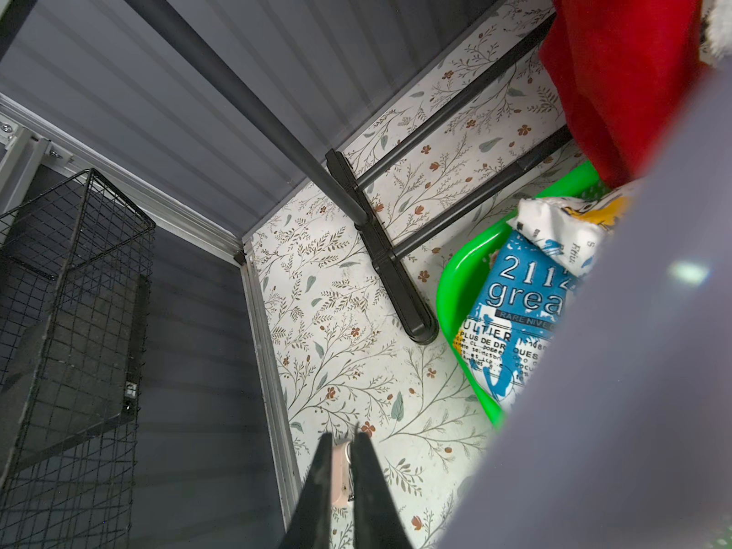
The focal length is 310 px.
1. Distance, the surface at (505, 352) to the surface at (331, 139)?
55 cm
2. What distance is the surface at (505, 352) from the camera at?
25 cm
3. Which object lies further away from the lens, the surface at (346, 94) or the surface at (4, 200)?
the surface at (346, 94)
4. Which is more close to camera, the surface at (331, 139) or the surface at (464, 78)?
the surface at (464, 78)
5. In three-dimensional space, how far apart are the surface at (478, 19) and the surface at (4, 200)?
76 cm
